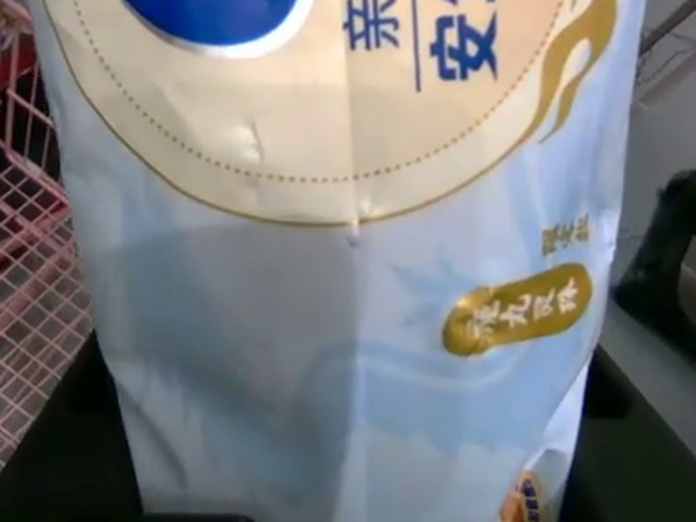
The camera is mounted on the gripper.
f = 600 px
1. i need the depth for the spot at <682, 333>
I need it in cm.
172
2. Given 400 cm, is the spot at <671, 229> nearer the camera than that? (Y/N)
Y.
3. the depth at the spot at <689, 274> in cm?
158
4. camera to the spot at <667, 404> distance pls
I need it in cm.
165
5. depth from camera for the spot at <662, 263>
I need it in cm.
164
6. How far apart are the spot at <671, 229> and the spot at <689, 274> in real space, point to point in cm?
28
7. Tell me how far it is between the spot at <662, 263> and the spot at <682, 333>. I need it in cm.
21
